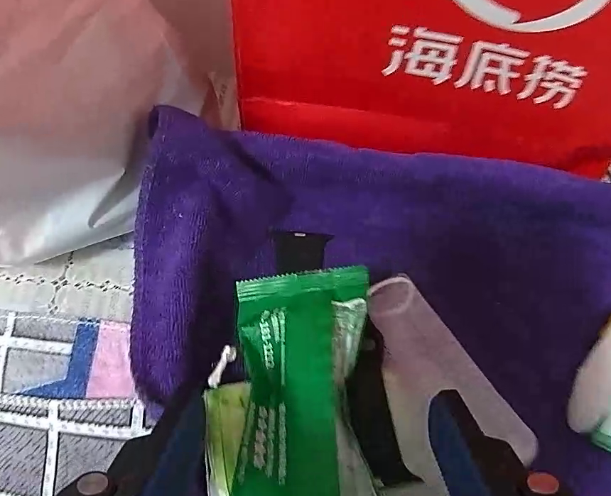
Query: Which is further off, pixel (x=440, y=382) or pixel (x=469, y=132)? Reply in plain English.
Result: The more distant is pixel (x=469, y=132).
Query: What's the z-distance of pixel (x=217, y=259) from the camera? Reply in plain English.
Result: It's roughly 18.2 cm from the lens.
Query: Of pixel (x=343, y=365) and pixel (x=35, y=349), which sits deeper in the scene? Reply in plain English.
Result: Probably pixel (x=35, y=349).
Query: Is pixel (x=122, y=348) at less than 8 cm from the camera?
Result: Nope
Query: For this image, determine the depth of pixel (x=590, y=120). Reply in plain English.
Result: Roughly 18.7 cm from the viewpoint.
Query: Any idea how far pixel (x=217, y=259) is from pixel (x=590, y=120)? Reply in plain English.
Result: Approximately 20.0 cm.
